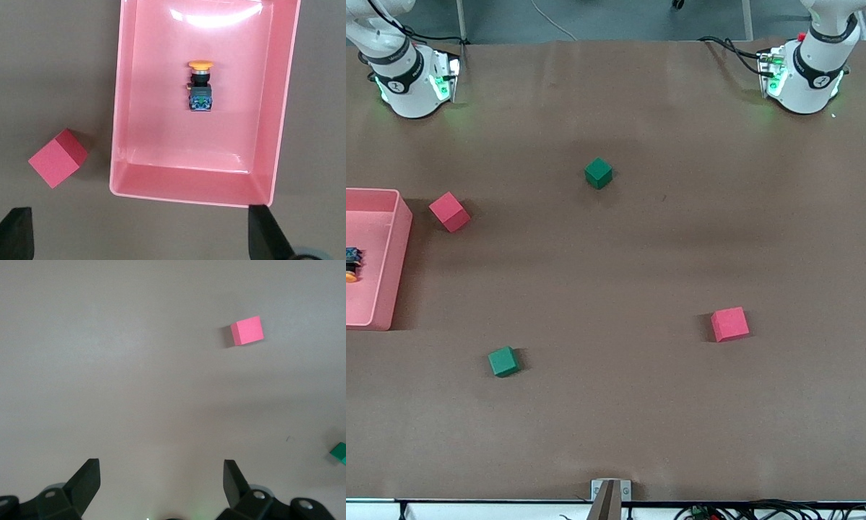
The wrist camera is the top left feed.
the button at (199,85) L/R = Right
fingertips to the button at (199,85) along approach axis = 415 mm
